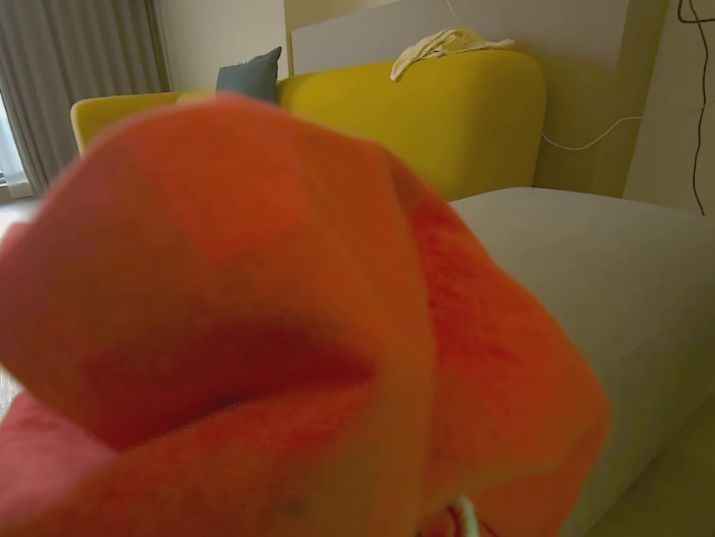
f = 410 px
measured depth of point (631, 133)	1.16 m
measured depth of point (110, 55)	2.94 m
measured depth of point (476, 131)	1.08 m
measured depth of point (276, 12)	2.04 m
measured depth of point (441, 105)	1.11 m
measured depth of point (367, 69)	1.35 m
